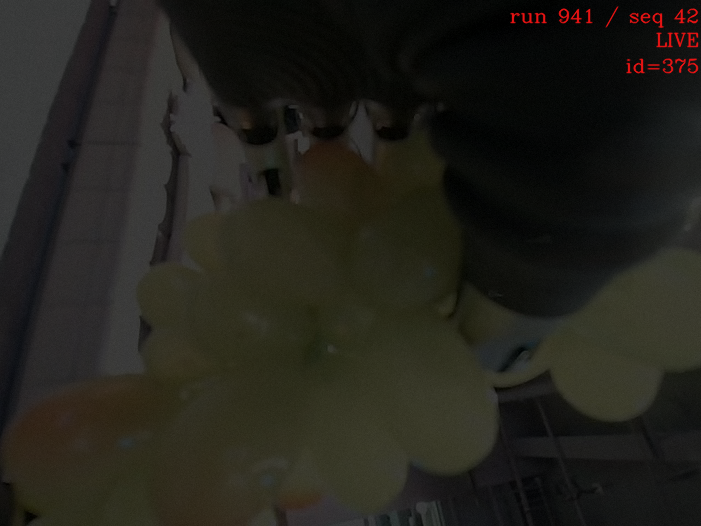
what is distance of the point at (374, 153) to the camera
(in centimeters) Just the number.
10.4

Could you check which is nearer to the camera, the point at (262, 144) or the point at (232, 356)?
point at (232, 356)

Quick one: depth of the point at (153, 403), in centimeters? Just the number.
8.9

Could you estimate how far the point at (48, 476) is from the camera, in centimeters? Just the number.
7.4

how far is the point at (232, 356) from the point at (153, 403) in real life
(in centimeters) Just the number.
2.6

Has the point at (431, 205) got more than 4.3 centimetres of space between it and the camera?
yep

